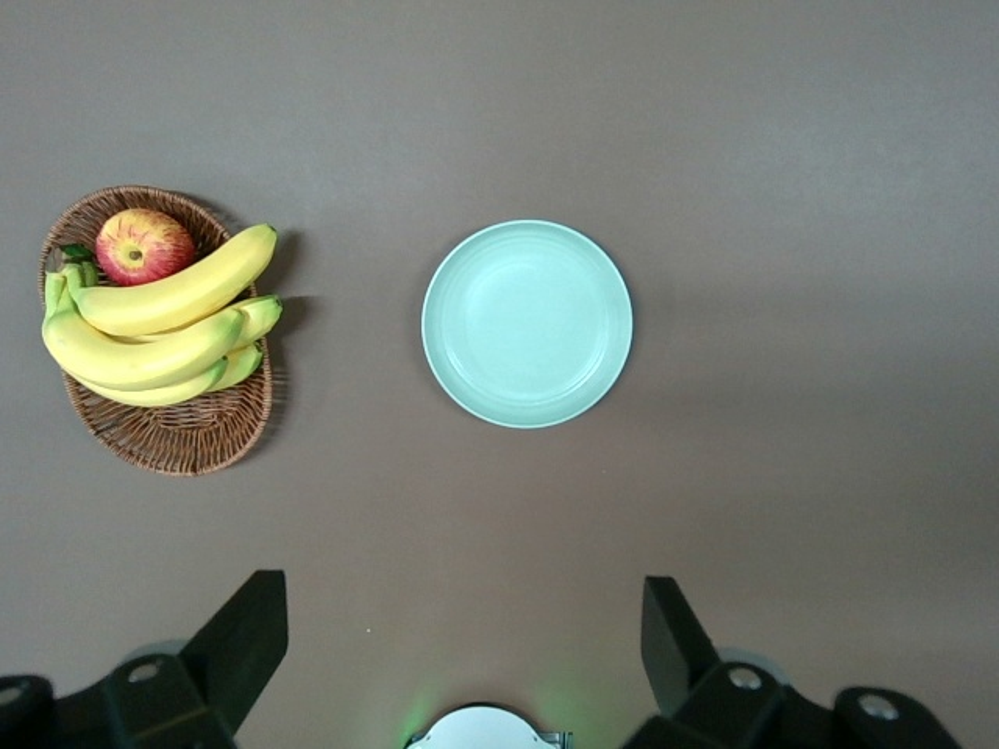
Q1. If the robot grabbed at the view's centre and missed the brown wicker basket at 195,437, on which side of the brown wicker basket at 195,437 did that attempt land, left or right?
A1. right

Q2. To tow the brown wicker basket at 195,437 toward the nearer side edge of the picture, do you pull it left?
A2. yes

